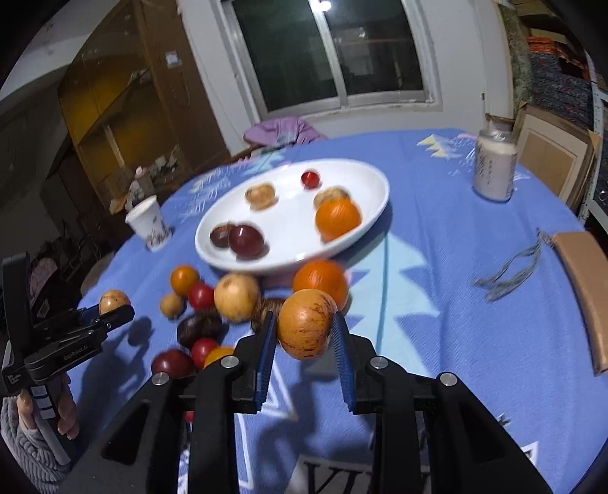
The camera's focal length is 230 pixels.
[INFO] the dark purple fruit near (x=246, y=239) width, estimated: 0.04 metres.
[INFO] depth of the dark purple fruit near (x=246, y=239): 0.24 metres.
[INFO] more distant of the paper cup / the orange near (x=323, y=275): The paper cup.
